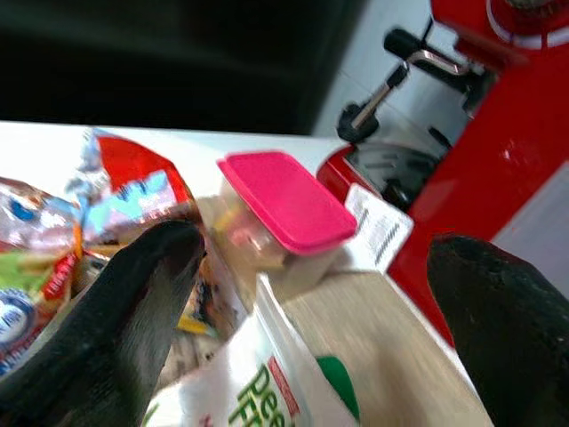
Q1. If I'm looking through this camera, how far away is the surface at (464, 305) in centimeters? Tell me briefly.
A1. The depth is 8.2 centimeters.

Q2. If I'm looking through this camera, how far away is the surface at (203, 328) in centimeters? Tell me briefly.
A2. The depth is 16.3 centimeters.

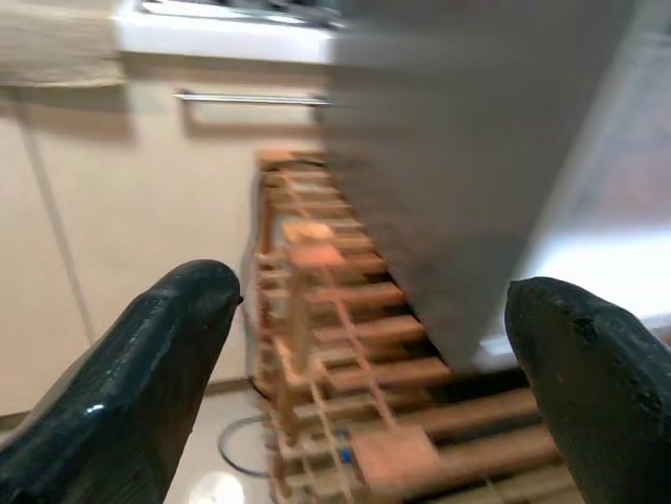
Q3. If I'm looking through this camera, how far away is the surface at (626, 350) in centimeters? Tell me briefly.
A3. The depth is 6.5 centimeters.

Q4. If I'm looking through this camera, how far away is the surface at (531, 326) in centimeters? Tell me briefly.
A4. The depth is 9.0 centimeters.

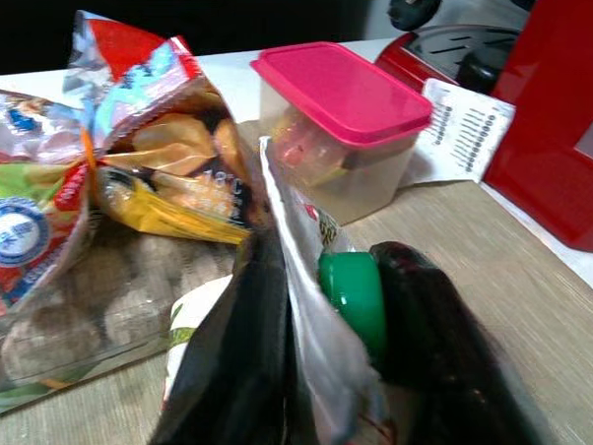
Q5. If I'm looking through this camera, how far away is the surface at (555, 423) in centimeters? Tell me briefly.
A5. The depth is 15.6 centimeters.

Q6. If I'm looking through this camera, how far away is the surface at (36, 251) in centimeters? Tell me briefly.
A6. The depth is 12.2 centimeters.

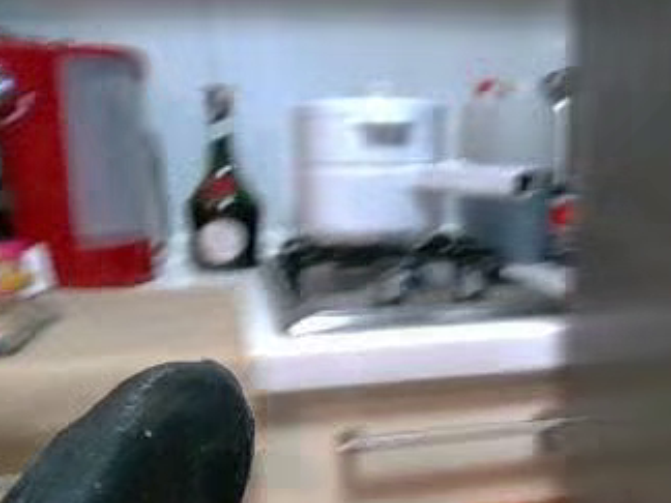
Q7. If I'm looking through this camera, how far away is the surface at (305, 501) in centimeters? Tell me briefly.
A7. The depth is 69.6 centimeters.

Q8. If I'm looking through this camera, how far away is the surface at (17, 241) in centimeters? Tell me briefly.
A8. The depth is 96.2 centimeters.

